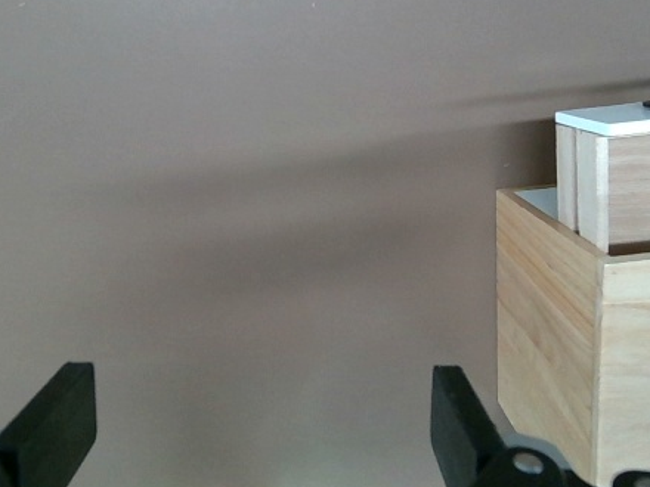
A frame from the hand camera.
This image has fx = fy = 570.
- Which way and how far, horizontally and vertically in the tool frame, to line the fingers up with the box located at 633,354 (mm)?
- 254 mm right, then 102 mm down
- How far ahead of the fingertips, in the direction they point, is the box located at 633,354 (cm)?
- 24.6 cm
